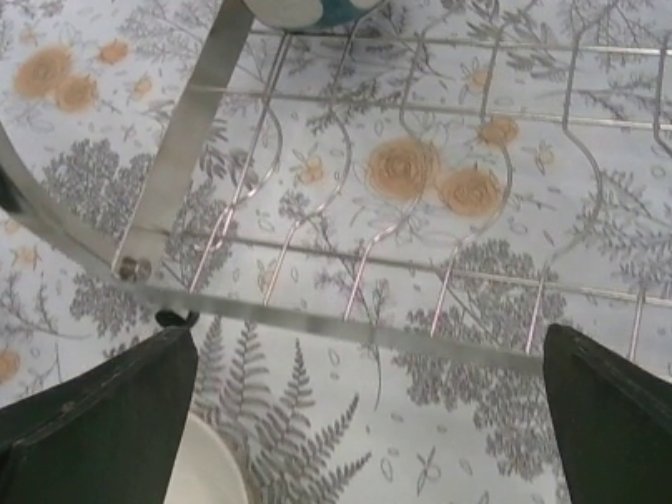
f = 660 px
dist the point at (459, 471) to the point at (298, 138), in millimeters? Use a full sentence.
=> A straight line from the point at (459, 471) to the point at (298, 138) would be 206mm long.
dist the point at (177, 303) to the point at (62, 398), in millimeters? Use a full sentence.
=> A straight line from the point at (177, 303) to the point at (62, 398) would be 250mm long.
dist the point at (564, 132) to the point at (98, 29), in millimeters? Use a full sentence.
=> A straight line from the point at (564, 132) to the point at (98, 29) would be 334mm long.
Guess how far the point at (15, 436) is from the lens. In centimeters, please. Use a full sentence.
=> The distance between the lens and the point at (15, 436) is 8.6cm.
